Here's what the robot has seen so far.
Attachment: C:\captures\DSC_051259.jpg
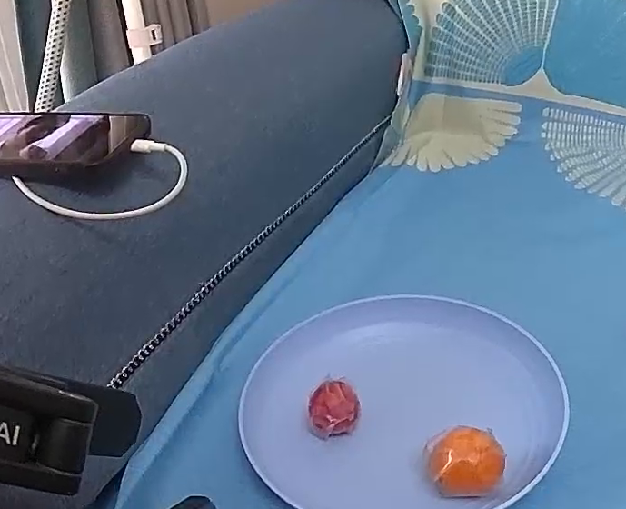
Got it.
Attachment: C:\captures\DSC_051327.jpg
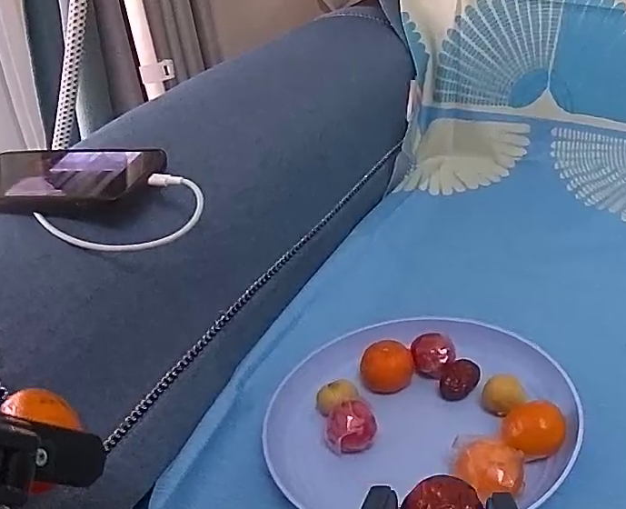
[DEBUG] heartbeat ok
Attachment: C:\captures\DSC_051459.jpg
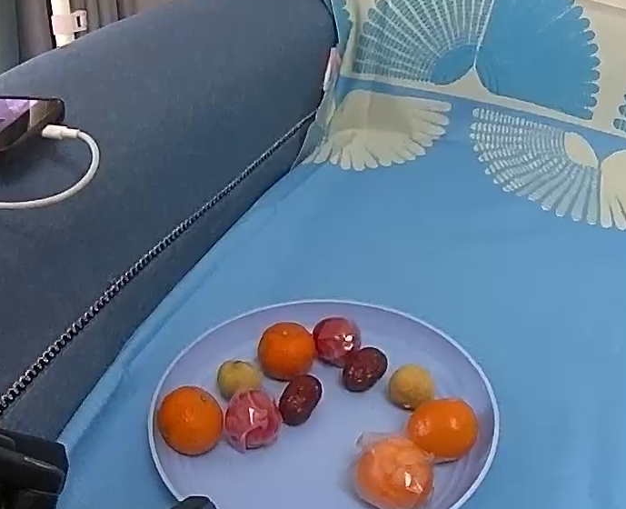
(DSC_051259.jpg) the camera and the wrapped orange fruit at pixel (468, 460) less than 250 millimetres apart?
No
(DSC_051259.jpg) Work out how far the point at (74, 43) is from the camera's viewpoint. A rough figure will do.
About 941 millimetres
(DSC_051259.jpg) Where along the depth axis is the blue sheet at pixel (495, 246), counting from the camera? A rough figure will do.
About 577 millimetres
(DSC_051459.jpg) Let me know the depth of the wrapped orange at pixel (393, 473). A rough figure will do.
About 328 millimetres
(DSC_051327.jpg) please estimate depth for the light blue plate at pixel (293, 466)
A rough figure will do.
About 415 millimetres
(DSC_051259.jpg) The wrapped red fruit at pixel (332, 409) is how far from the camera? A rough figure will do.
About 403 millimetres
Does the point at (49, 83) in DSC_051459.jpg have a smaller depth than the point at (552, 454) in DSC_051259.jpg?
No
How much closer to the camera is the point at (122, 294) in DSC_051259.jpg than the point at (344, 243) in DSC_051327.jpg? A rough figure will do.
213 millimetres
